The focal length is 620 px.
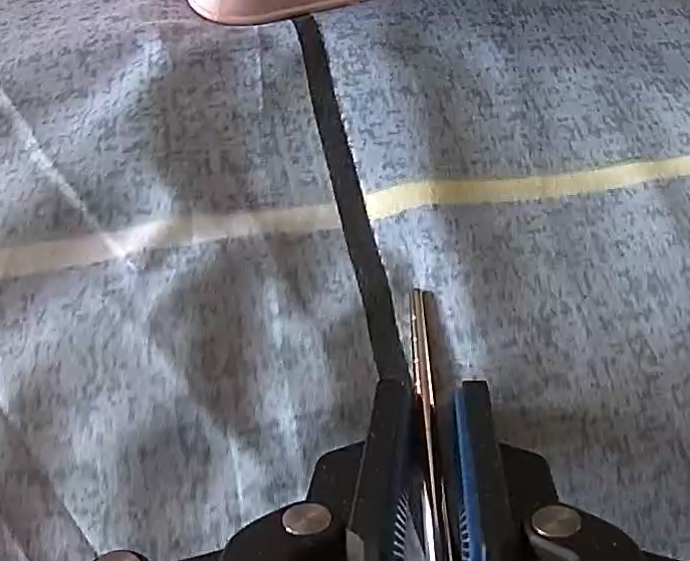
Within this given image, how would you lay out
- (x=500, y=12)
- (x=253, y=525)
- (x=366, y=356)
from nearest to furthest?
1. (x=253, y=525)
2. (x=366, y=356)
3. (x=500, y=12)

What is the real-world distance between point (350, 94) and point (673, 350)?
0.363ft

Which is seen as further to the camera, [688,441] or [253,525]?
[688,441]

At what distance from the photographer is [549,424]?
129 millimetres

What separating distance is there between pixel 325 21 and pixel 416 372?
0.369 ft

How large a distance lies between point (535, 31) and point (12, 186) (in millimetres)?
168

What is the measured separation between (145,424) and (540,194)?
11.3 centimetres

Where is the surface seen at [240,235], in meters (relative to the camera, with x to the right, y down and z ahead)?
(-0.025, -0.010, 0.145)

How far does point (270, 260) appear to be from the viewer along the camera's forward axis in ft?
0.469

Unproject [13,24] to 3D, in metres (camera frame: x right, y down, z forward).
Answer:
(-0.116, -0.083, 0.175)

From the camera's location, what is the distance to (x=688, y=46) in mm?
191

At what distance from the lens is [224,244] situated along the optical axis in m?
0.143

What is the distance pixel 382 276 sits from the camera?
0.470 feet

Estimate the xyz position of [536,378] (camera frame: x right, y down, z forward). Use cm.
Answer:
(4.3, 2.3, 13.4)

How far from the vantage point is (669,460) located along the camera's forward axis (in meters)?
0.125

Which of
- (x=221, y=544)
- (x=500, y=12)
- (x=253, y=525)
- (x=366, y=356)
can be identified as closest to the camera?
(x=253, y=525)

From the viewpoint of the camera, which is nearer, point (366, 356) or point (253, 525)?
point (253, 525)

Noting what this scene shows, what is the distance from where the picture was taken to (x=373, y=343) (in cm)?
13.6

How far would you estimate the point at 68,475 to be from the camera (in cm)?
11.7

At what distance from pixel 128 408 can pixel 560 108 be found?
0.475 ft

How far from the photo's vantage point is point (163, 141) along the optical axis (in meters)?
0.154

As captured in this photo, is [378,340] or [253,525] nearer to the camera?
[253,525]
